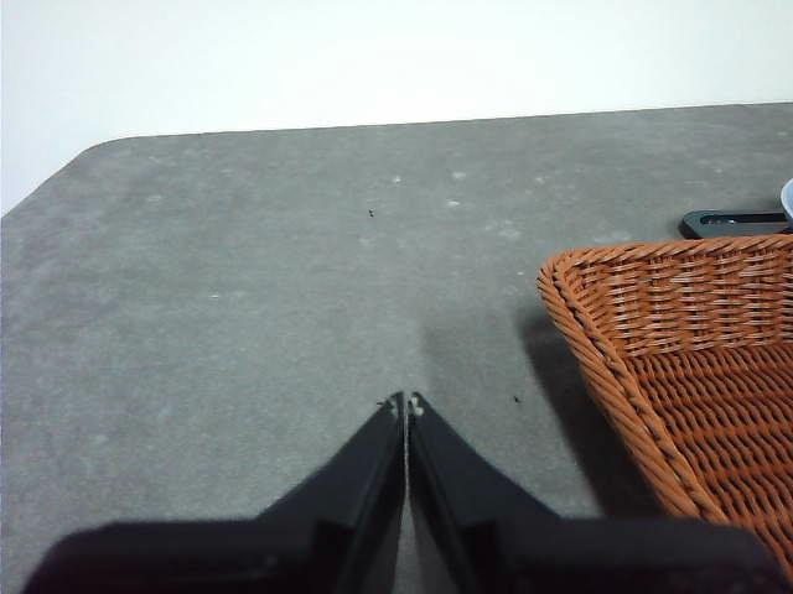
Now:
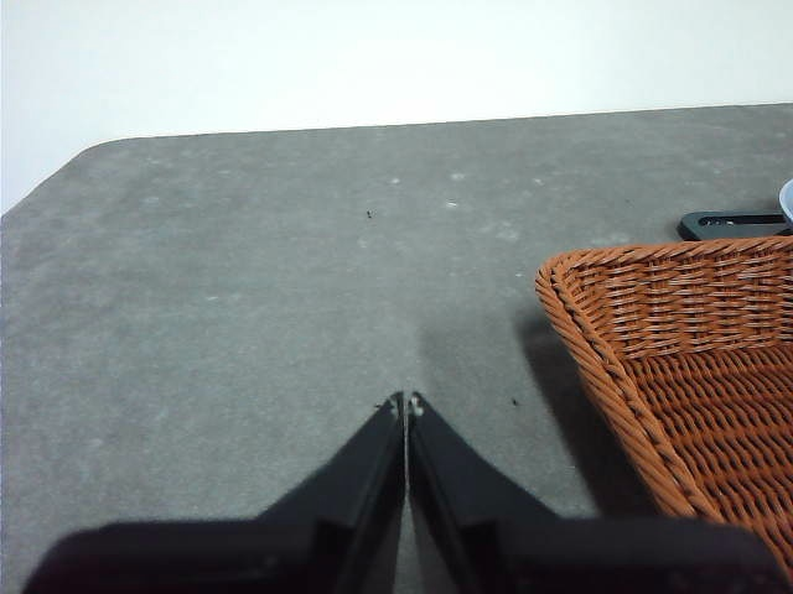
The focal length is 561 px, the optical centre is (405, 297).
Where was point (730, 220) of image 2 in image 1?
[731, 219]
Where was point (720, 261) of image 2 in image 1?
[722, 259]
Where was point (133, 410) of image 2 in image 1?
[136, 407]
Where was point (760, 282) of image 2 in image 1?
[761, 280]
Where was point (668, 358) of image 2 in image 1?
[669, 355]
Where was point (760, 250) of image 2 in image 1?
[761, 248]
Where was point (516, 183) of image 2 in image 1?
[517, 182]
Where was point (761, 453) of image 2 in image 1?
[761, 450]
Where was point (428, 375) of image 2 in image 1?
[429, 373]
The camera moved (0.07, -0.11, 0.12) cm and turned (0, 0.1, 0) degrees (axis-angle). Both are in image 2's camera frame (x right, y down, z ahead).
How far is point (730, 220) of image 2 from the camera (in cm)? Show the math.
In image 1: (731, 219)
Lens distortion: small
Corrected for the turn = (731, 219) rotated by (0, -0.1, 0) degrees = (730, 219)
Parallax in y = 219 − 220 = -1 px, too small to triangulate
Depth ≈ 46.2 cm
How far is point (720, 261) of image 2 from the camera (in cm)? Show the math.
In image 1: (722, 259)
Lens distortion: small
Corrected for the turn = (722, 259) rotated by (0, -0.1, 0) degrees = (721, 259)
Parallax in y = 259 − 261 = -2 px, too small to triangulate
Depth ≈ 30.8 cm
